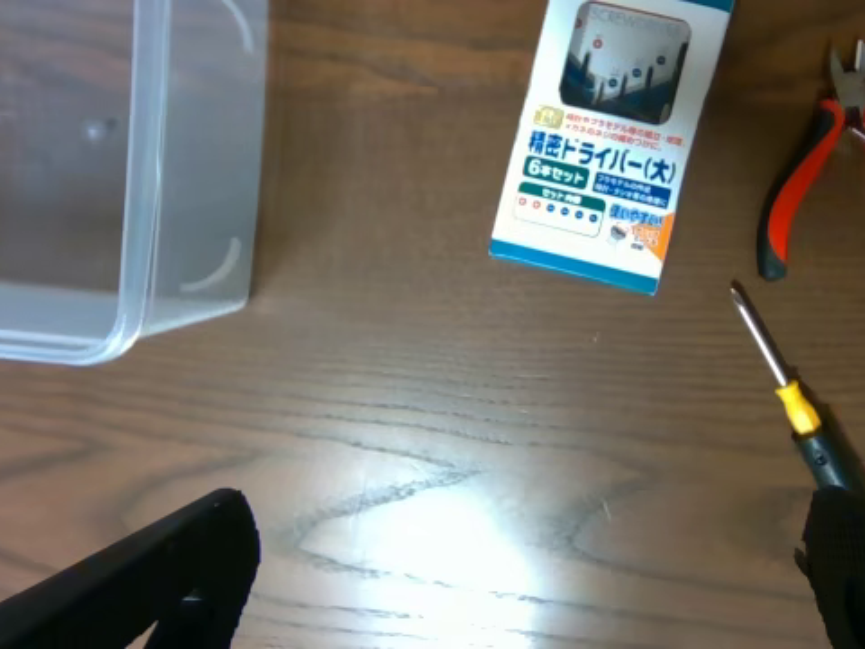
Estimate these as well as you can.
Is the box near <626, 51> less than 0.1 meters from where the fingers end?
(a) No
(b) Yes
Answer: (a)
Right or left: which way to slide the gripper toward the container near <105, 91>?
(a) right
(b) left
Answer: (b)
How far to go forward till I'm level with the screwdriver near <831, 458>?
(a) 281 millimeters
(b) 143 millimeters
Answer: (b)
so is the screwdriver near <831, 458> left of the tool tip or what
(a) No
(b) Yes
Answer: (a)
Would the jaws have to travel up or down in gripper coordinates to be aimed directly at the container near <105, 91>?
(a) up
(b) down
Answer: (a)
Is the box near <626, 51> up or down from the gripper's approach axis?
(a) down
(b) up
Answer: (b)
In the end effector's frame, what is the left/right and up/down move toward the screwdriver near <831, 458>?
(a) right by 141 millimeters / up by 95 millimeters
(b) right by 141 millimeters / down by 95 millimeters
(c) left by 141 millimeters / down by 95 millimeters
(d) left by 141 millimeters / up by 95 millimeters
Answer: (b)
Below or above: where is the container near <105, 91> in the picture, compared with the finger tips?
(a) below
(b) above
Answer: (b)
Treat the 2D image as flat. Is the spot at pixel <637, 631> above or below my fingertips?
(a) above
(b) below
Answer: (b)
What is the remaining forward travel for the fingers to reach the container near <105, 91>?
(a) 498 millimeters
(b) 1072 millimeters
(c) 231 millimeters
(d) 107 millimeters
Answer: (c)
